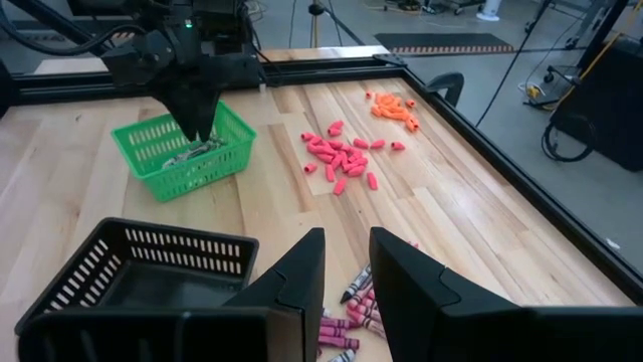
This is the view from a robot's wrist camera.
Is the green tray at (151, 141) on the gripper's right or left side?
Left.
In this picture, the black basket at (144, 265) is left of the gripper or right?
Left, judging by the image.
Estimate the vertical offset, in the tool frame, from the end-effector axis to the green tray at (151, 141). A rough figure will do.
For the arm to point straight at the green tray at (151, 141), its up/down shift in the gripper frame is 0.05 m down.
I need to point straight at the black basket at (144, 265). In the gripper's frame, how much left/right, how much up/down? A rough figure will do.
It's 0.19 m to the left and 0.14 m down in the gripper's frame.
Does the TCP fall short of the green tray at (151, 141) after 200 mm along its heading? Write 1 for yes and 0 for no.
1
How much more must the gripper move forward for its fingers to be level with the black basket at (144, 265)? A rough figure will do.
0.19 m along the approach axis.
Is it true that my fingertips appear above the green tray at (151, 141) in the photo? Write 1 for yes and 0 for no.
0.
